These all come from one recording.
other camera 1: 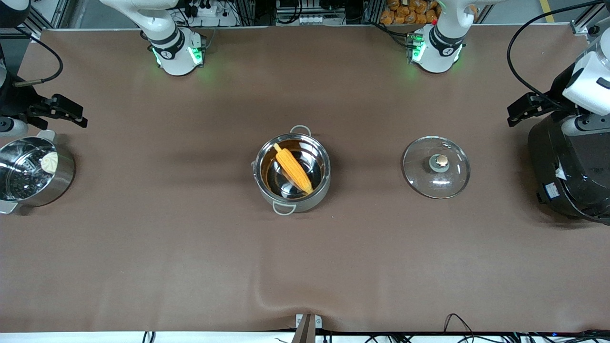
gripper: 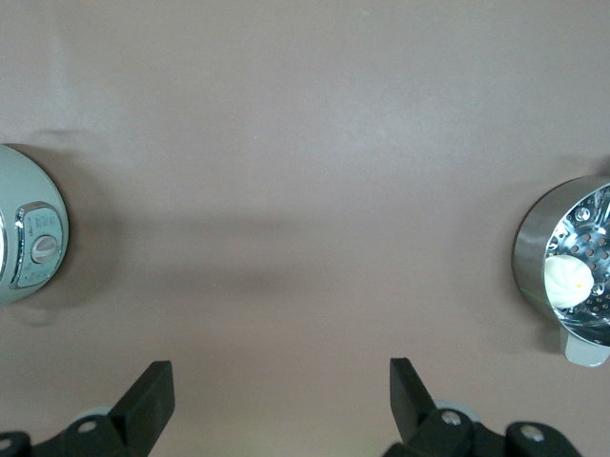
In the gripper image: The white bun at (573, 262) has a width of 68mm.
